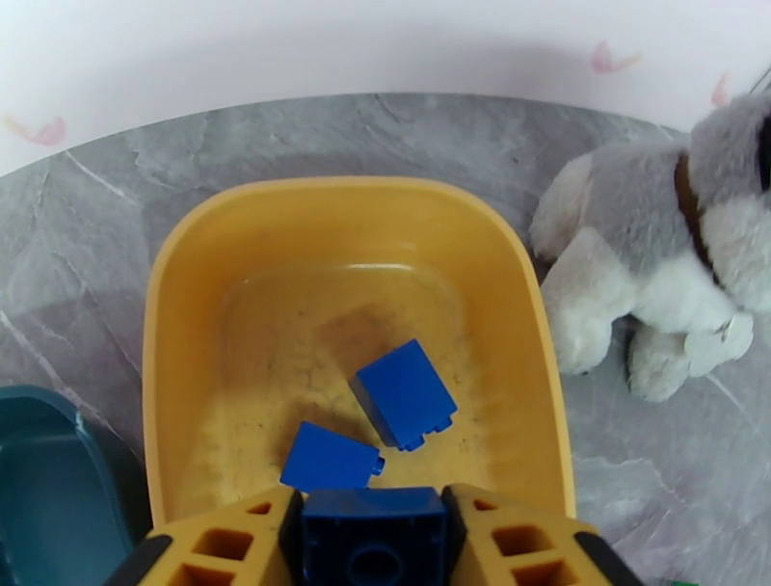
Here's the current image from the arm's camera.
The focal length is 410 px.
**How far laterally do the gripper fingers have to travel to be aligned with the yellow tray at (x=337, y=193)?**
Looks like 1.8 cm left.

**For the hand to aim right at the yellow tray, up or down according to its camera?**
Camera frame says up.

**Sideways, where's the blue brick compared to the fingertips?**
I'd say 0.3 cm left.

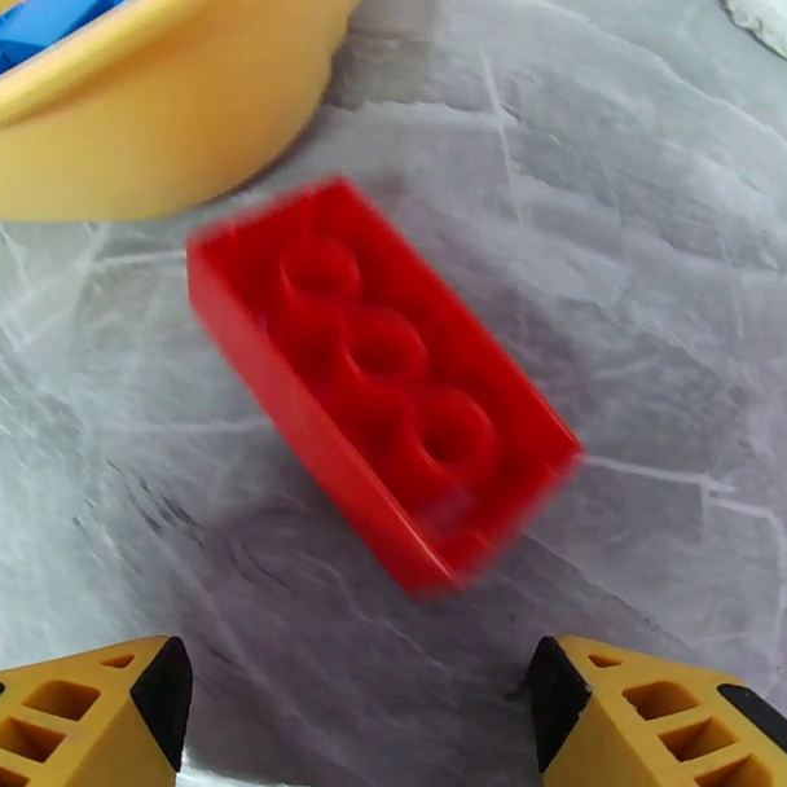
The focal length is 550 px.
**For the hand to aim right at the loose red lego, up or down according to its camera?**
Camera frame says up.

